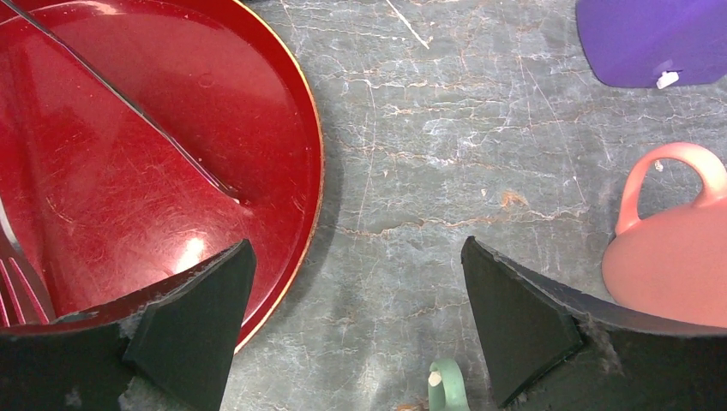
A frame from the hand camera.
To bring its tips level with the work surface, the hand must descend 10.3 cm.
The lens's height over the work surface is 25.2 cm.
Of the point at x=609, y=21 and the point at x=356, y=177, the point at x=609, y=21 is higher.
